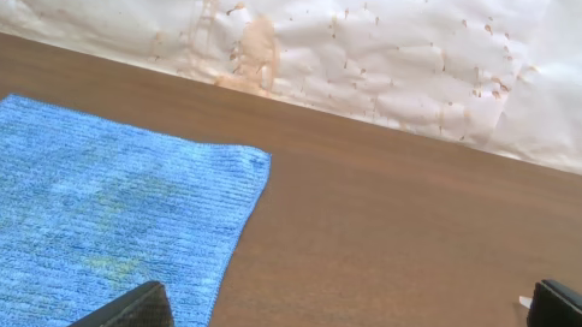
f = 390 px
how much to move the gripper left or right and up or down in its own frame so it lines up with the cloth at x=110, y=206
Left 213 mm, then down 111 mm
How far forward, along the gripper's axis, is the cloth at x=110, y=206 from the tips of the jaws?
200 mm
